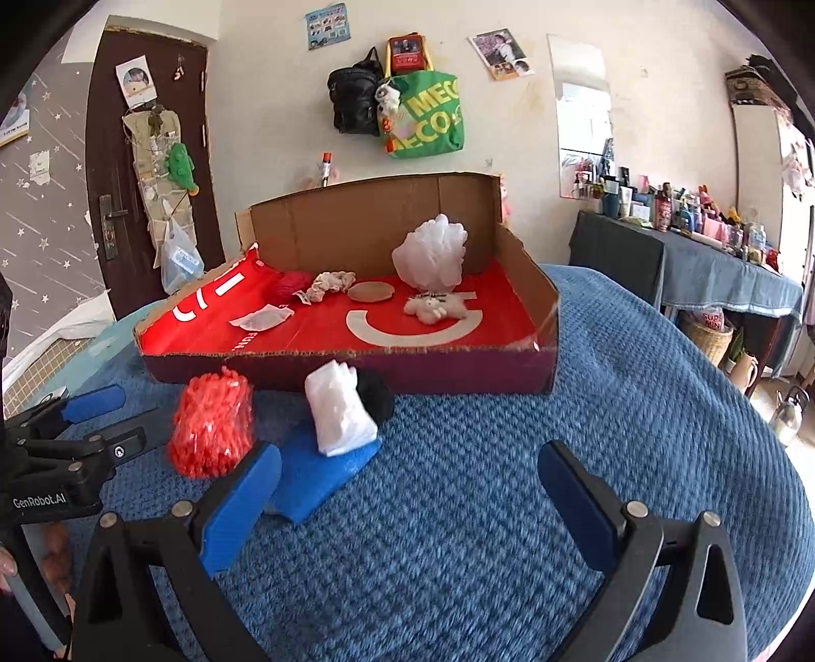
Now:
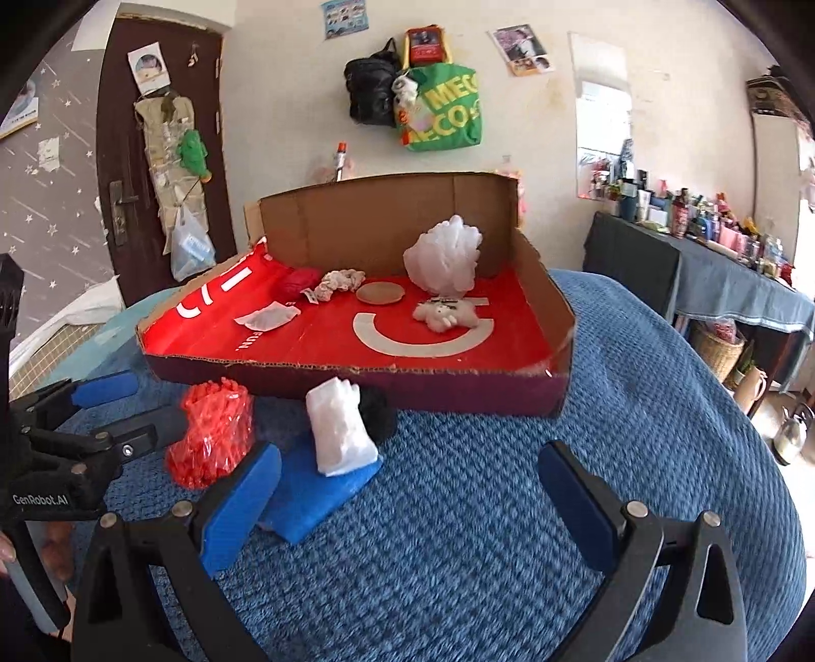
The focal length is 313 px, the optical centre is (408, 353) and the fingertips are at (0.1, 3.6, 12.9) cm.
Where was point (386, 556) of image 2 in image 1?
[390, 530]
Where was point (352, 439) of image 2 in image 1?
[352, 417]
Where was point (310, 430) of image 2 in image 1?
[310, 415]
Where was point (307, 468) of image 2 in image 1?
[308, 450]
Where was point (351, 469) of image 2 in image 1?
[351, 448]
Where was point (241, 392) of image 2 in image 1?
[241, 381]
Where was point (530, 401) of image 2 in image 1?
[521, 377]
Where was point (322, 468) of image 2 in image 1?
[323, 448]
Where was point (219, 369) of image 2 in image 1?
[218, 363]
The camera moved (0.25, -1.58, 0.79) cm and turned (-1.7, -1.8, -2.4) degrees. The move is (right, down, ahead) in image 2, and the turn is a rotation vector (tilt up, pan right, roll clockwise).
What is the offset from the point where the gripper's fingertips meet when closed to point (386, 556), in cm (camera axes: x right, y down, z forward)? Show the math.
Same point in image 1: (390, 530)
Lens distortion: too large to triangulate
Depth ≈ 12.0 cm
Right of the camera ≈ -1.0 cm
Down from the camera ≈ 9.2 cm
Offset = (right, down, depth) - fingertips = (-1.0, 9.2, 12.0) - (0.1, 3.6, 12.9) = (-1.1, 5.6, -0.9) cm
Between the fingers? no
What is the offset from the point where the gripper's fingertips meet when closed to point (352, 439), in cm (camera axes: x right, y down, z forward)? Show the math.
Same point in image 1: (352, 417)
Lens distortion: too large to triangulate
Depth ≈ 14.6 cm
Right of the camera ≈ -2.7 cm
Down from the camera ≈ 4.2 cm
Offset = (right, down, depth) - fingertips = (-2.7, 4.2, 14.6) - (0.1, 3.6, 12.9) = (-2.8, 0.6, 1.7) cm
Between the fingers? maybe
